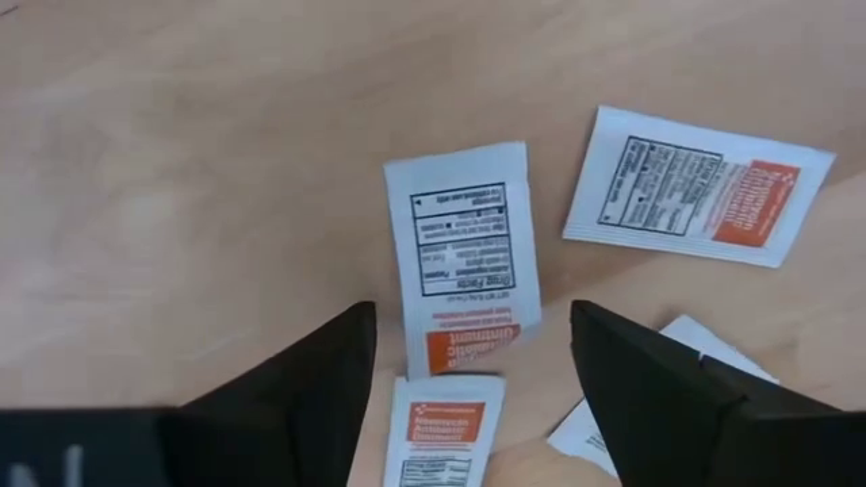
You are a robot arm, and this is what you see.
Input: In the camera view, does sliding the orange-printed packet near (447, 407) toward the white packet near (693, 190) mean moving it left or right?
Output: right
Input: Putting the orange-printed packet near (447, 407) and the white packet near (693, 190) in a lunchbox without changing their sideways order in the image, on which side does the white packet near (693, 190) end up: left or right?
Output: right
